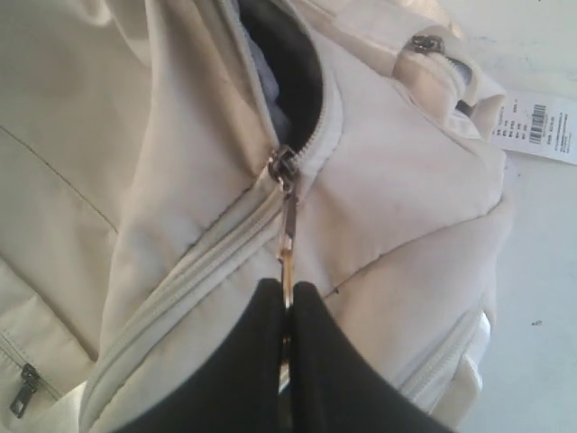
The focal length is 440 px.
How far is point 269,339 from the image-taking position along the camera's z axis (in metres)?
0.09

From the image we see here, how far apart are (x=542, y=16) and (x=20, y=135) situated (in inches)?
15.75

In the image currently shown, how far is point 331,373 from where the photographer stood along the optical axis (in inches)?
2.97

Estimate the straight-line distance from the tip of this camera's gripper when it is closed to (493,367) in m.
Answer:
0.26

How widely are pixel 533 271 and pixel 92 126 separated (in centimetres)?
33.3

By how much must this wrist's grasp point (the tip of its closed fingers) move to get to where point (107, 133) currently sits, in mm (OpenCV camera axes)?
(-129, -77, 202)

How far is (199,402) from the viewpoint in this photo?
0.212ft

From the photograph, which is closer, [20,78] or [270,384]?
[270,384]

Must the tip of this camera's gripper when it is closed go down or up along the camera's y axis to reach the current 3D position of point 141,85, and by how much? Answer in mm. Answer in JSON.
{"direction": "up", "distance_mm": 112}

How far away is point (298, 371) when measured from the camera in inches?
3.34

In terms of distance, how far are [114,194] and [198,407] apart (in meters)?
0.28

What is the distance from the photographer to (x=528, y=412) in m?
0.31

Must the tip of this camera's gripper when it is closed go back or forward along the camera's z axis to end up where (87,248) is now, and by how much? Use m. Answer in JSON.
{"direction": "forward", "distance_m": 0.191}

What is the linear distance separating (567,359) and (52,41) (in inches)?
16.75

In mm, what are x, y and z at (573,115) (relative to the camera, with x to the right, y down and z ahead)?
(211, -60, 331)

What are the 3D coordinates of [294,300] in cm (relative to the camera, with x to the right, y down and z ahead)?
(0.2, 2.4, 10.4)

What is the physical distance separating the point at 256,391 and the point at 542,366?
1.029 ft

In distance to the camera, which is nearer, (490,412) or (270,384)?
(270,384)

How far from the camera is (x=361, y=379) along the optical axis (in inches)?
2.93

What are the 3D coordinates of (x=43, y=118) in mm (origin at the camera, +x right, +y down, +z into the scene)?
(-176, -56, 324)

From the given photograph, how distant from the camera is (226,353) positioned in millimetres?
81

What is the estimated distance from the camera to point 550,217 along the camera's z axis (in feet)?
1.06

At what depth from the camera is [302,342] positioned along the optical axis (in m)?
0.09
